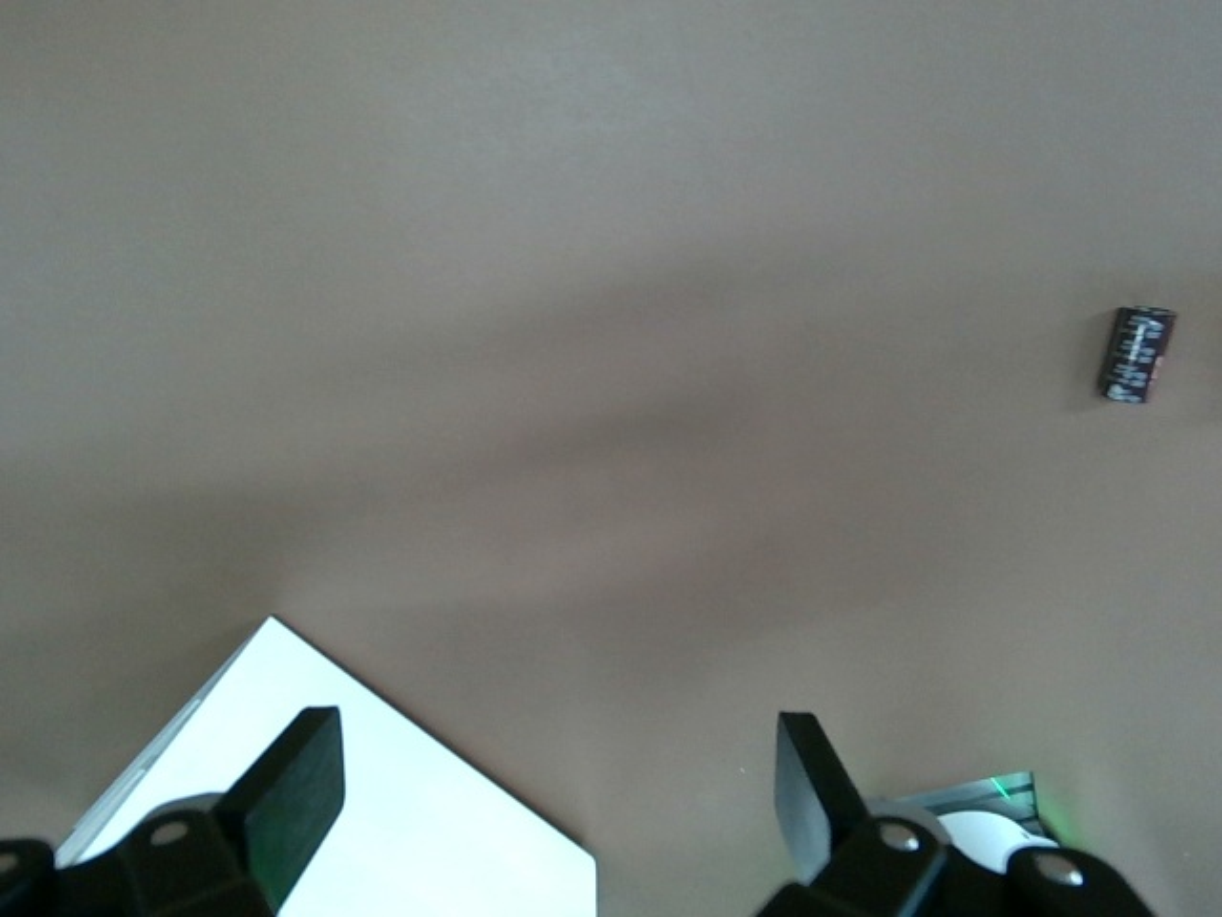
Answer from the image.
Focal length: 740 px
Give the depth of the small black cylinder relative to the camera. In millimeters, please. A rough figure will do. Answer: 480
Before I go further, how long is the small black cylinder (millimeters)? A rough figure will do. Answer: 61
